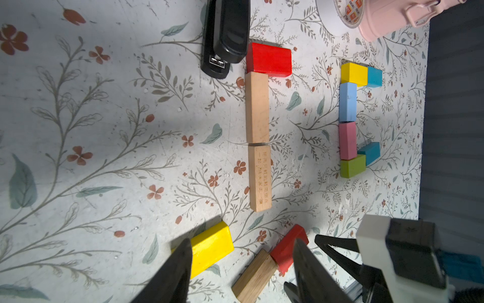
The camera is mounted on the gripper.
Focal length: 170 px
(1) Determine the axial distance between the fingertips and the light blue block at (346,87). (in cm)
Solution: 23.4 centimetres
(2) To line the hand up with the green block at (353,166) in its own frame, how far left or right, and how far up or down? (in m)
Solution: Right by 0.203 metres / down by 0.074 metres
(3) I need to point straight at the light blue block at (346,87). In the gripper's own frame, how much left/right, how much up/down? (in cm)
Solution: Right by 17.6 centimetres / up by 4.9 centimetres
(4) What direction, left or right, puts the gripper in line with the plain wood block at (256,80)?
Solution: Right
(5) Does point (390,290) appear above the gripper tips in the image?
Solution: No
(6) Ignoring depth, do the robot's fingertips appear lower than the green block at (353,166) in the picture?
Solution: Yes
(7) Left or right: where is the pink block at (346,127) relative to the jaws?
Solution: Right
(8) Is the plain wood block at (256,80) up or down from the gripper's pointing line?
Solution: Up
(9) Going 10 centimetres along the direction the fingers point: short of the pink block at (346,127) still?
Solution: Yes
